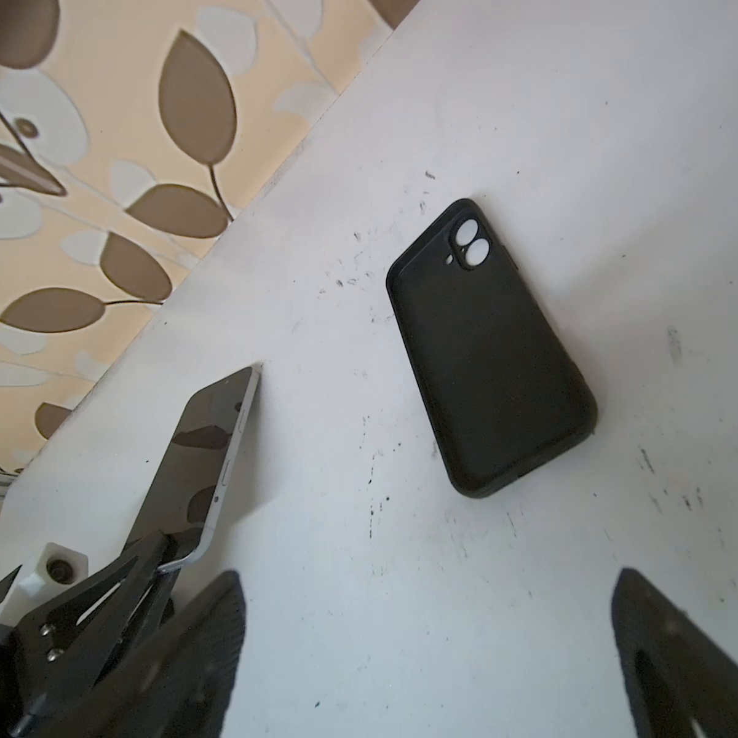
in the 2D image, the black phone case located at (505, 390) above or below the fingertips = Above
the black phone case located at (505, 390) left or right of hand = Right
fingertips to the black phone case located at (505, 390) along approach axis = 10.6 centimetres
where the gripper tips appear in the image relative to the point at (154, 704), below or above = Above
